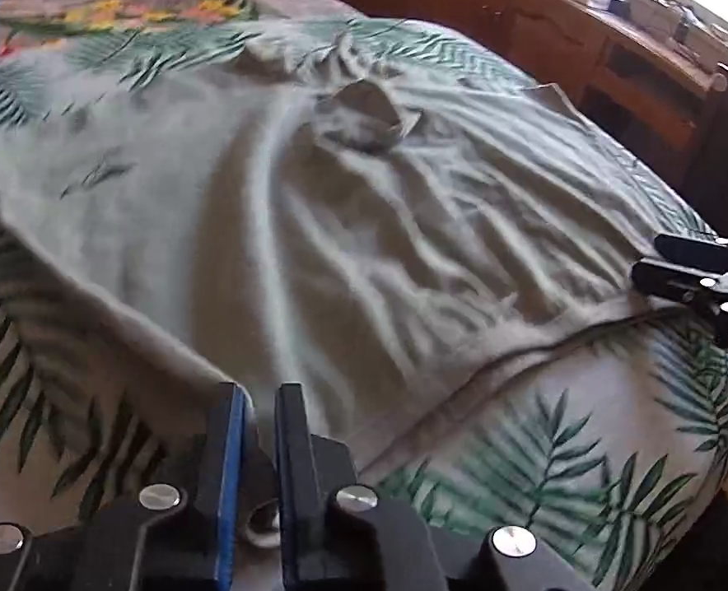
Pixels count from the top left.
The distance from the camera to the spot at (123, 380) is 151 millimeters.
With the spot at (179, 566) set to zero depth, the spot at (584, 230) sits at 209 millimeters.
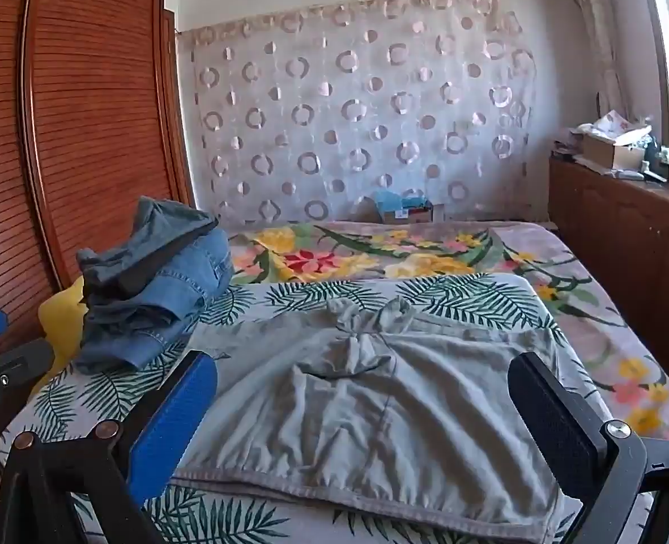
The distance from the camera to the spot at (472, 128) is 1842 millimeters.
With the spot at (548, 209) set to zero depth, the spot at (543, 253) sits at -846 millimeters.
